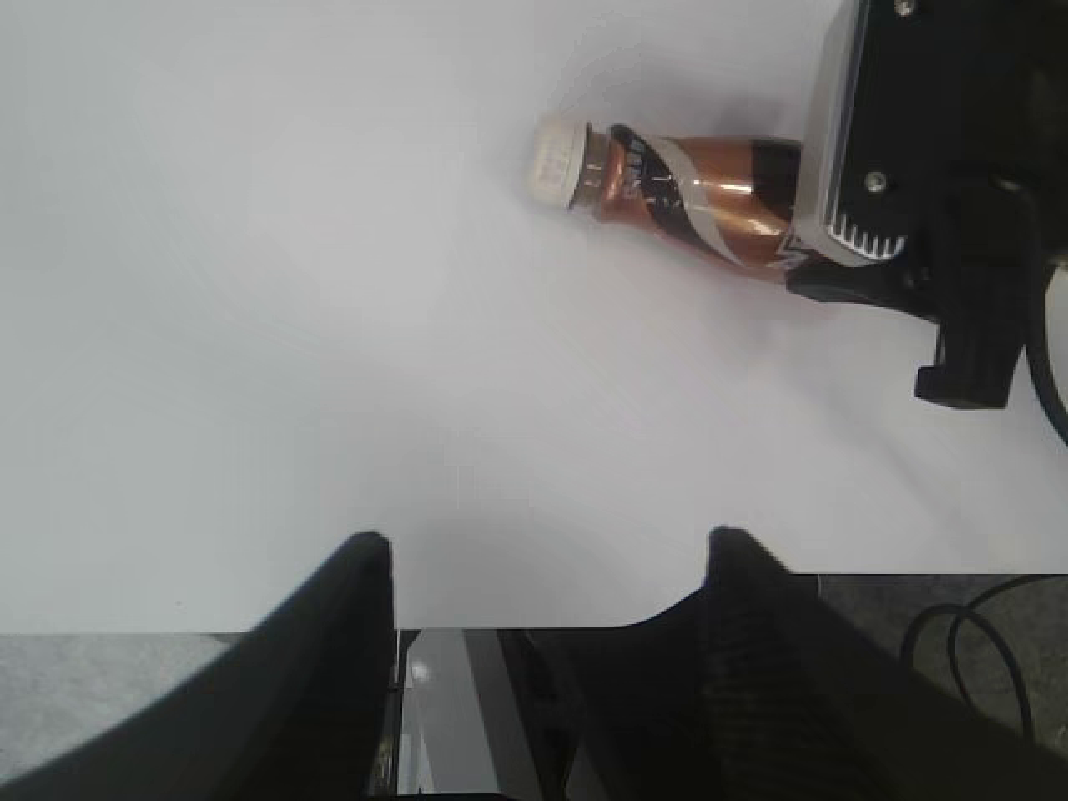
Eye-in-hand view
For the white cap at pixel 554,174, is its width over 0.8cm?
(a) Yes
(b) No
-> (a)
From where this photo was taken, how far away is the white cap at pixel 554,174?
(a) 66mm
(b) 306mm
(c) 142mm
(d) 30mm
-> (b)
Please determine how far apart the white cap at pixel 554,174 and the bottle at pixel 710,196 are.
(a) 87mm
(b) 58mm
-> (b)
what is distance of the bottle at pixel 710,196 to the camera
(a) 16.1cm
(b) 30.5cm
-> (b)
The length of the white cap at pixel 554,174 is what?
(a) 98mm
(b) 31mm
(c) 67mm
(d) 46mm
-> (b)
